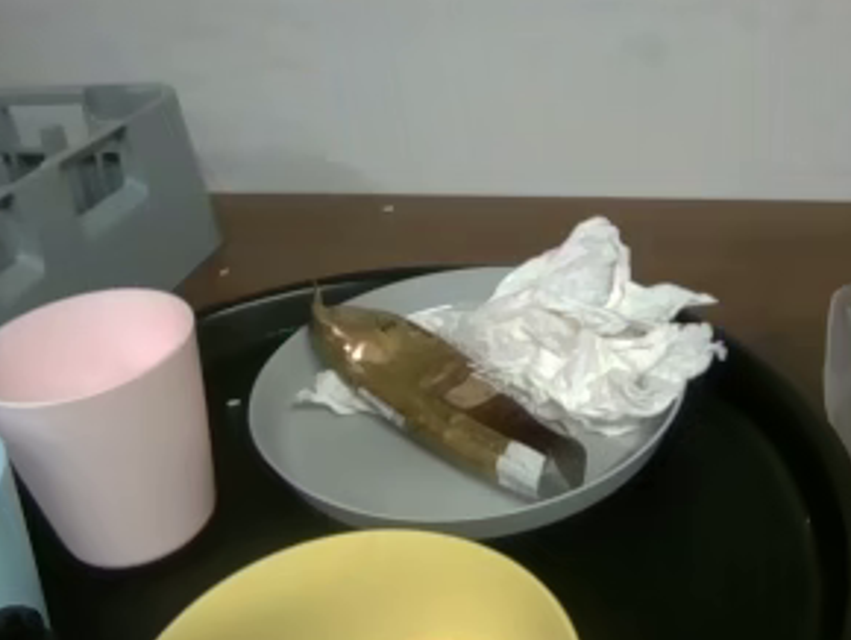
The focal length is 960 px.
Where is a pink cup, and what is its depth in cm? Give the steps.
Position in the image: (139, 456)
Endpoints: (71, 298), (109, 566)
Size in the image = √((109 - 71)² + (566 - 298)²) = 271 px
True size ≈ 10.0 cm
Distance from the camera = focal length · true size / size in the image = 960 · 10.0 / 271 = 35.4 cm
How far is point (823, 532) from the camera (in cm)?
33.1
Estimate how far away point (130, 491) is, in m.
0.328
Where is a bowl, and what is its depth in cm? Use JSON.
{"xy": [368, 594], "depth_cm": 29.4}
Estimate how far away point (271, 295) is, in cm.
50.1
